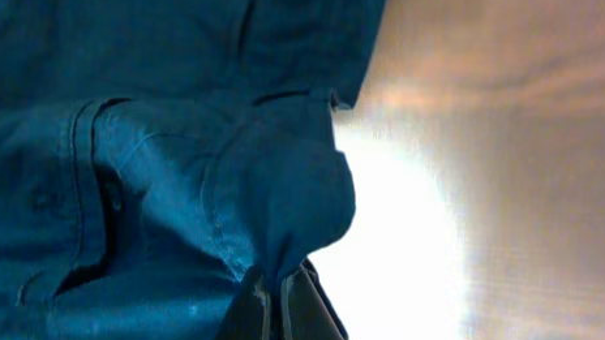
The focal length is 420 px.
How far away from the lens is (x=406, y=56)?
331 millimetres

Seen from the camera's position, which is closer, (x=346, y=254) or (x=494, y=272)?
(x=494, y=272)

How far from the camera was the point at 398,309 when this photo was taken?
0.389 meters

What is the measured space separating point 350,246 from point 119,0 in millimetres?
312

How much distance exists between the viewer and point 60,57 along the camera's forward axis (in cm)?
40.1

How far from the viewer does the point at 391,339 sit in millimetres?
398

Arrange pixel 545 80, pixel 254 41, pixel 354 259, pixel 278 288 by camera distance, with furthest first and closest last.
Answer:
pixel 354 259
pixel 254 41
pixel 545 80
pixel 278 288

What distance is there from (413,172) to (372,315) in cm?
14.1

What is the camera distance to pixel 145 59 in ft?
1.233

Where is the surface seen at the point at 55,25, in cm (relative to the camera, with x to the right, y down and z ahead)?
(-24.9, -14.5, 40.0)

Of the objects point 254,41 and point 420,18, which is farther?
point 254,41

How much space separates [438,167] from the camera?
0.346 m

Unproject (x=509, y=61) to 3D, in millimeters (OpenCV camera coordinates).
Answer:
(150, -79, 312)

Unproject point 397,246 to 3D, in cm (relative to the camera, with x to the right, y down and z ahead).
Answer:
(8.0, 6.5, 37.4)

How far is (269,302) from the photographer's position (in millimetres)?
78

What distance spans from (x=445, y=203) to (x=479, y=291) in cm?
7.9

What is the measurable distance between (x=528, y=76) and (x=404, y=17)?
99 millimetres

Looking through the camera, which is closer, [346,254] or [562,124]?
[562,124]

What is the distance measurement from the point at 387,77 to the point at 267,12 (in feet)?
0.370

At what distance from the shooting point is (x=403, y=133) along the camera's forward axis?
347 mm

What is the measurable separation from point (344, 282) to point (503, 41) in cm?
24.0

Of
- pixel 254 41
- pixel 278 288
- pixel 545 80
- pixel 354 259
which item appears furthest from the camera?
pixel 354 259

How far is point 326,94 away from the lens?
350 millimetres
